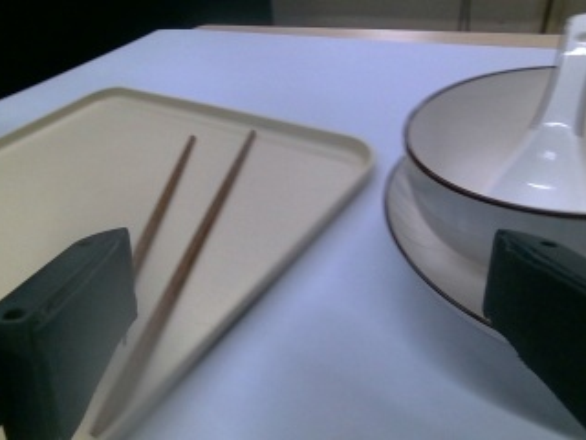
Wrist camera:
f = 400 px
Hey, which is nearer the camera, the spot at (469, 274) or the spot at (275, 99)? the spot at (469, 274)
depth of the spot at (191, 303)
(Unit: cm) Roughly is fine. about 21 cm
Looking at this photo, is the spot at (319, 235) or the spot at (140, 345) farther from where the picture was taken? the spot at (319, 235)
